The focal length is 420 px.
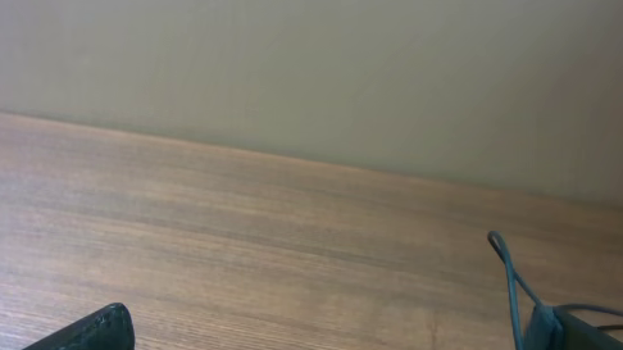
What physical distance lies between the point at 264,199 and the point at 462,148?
308mm

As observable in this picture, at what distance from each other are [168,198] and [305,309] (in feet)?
0.778

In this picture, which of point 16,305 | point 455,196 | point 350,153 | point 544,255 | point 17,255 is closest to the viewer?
point 16,305

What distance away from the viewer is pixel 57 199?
0.481 metres

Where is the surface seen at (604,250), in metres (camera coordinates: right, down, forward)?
(0.361, 0.093, 0.487)

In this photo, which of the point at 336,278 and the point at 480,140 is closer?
the point at 336,278

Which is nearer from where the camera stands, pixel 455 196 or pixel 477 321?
pixel 477 321

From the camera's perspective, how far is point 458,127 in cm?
60.2

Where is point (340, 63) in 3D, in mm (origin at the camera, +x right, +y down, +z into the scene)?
(42, -159, 590)

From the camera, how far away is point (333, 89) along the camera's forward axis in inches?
23.91

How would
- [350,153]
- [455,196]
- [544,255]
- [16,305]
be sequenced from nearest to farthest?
1. [16,305]
2. [544,255]
3. [455,196]
4. [350,153]

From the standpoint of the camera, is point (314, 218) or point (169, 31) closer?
point (314, 218)

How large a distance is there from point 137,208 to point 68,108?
32.2 cm

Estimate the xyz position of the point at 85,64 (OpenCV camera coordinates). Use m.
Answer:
(-0.344, -0.169, 0.652)

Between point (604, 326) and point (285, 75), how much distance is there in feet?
1.598

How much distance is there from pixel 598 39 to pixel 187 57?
0.569 meters

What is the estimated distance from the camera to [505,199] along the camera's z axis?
58.7cm

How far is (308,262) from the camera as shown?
418mm

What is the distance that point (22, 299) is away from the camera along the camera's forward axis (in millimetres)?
344

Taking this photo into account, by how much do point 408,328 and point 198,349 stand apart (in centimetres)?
16.9

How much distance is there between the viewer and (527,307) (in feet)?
1.256

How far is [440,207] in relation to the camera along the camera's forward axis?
548 mm

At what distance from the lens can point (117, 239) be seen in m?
0.424
